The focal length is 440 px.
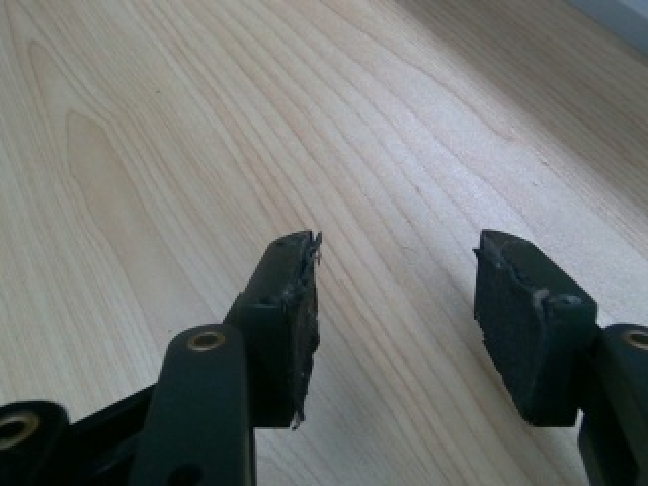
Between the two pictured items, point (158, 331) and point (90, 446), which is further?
point (158, 331)

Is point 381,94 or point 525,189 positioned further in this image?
point 381,94

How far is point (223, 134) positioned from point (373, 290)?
0.09 m

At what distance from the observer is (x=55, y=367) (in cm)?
17.4

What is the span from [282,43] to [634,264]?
0.15 meters

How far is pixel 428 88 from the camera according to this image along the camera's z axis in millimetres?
154

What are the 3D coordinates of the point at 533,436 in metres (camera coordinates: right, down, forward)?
(0.057, 0.052, 0.114)

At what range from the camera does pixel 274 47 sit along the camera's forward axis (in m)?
0.18

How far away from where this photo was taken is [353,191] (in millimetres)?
153

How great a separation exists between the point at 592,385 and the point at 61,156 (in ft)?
0.72

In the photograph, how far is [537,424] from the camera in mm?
75

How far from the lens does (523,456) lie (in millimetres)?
114

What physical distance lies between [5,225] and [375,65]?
0.18 metres

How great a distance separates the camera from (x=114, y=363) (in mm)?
166

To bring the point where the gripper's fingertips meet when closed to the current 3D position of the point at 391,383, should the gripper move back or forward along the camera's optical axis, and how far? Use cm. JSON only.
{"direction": "forward", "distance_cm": 1.9}

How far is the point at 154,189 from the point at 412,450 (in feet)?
0.45

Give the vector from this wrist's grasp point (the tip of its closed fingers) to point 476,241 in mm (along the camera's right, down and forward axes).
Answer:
(29, -7, 23)

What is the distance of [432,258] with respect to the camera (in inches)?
5.39

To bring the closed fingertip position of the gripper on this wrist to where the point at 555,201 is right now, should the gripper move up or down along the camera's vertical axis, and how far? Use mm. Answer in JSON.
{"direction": "up", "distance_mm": 19}

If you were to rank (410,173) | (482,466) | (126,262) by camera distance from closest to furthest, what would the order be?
(482,466), (410,173), (126,262)

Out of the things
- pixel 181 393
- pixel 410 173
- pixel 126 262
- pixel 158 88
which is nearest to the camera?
pixel 181 393

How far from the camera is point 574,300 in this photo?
0.219 ft

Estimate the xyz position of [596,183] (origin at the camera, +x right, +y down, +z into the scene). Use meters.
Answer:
(0.083, -0.018, 0.126)

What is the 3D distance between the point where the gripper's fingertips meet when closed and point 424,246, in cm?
3.1

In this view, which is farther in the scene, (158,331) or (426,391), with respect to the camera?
(158,331)

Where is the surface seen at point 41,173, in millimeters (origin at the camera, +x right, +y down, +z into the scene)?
(-126, -31, 208)

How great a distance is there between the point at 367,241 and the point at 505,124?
6.0 cm
